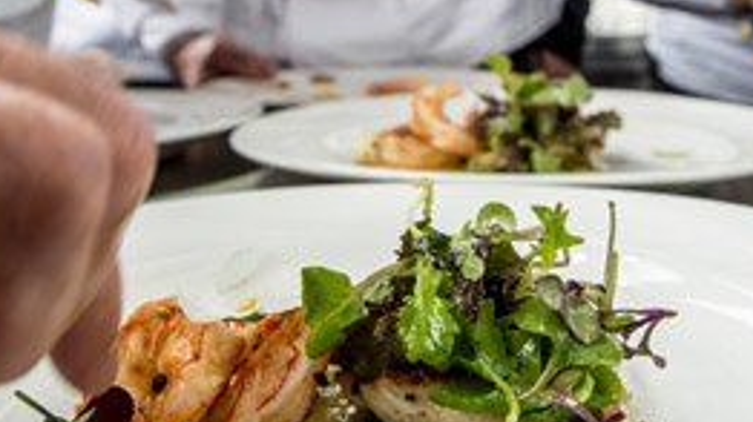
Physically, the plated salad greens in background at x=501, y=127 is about 123 mm in length.
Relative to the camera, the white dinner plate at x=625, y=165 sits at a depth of 611 mm.
